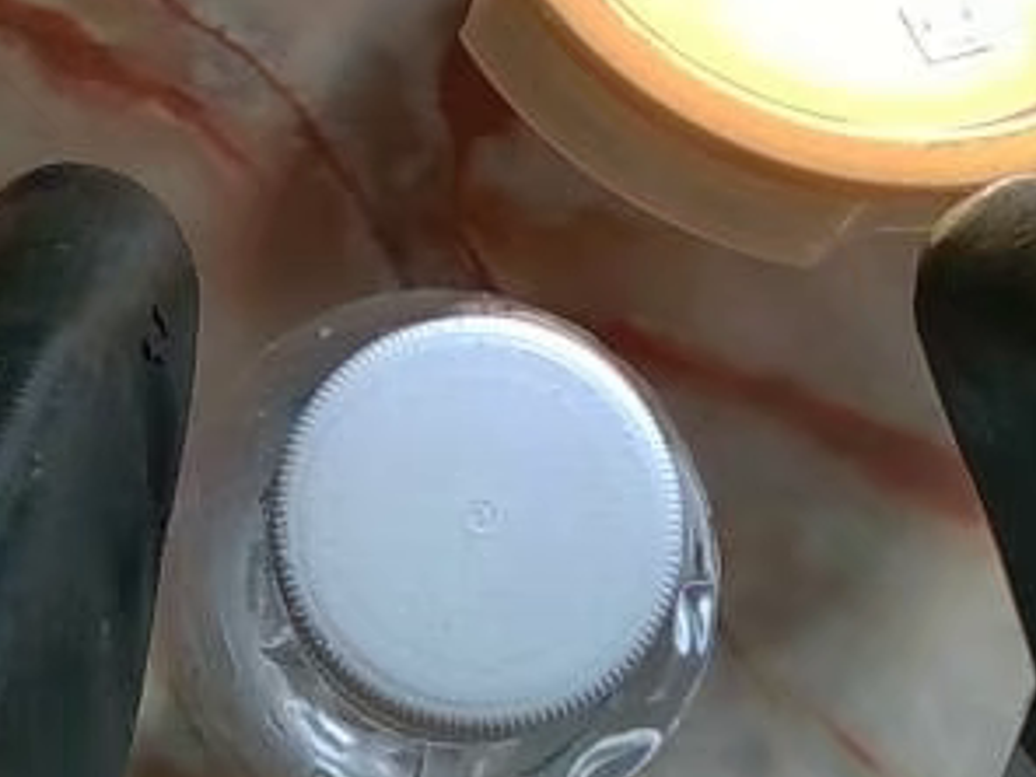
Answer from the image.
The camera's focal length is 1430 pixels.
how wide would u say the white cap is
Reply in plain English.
Somewhere near 2.7 cm.
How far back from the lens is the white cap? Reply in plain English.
It's 9.3 cm away.
